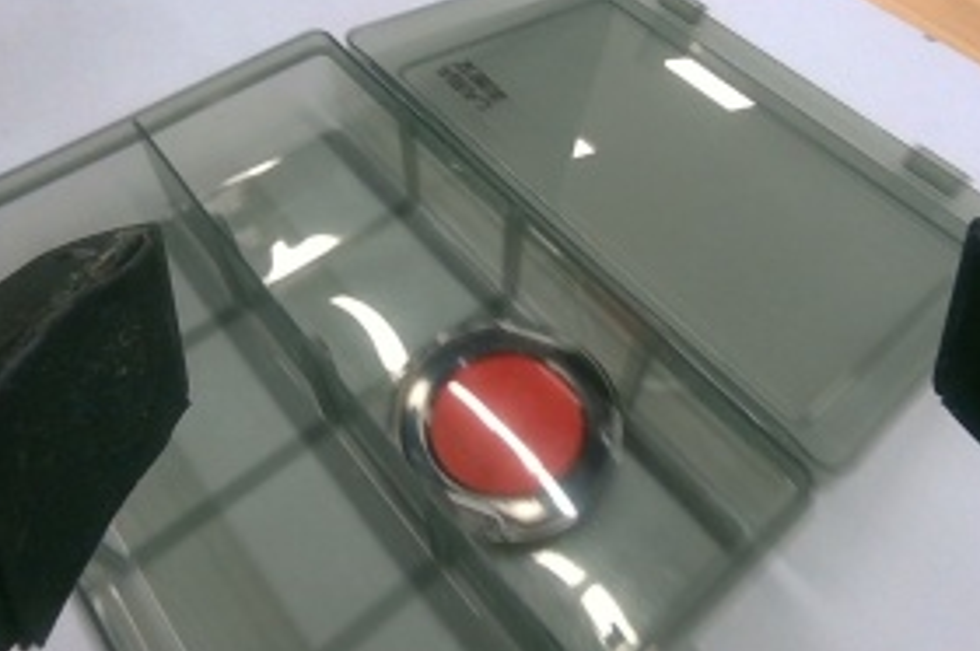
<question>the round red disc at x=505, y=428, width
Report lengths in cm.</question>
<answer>Approximately 4.1 cm.</answer>
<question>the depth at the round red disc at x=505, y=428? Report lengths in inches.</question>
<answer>Approximately 8.0 in.</answer>
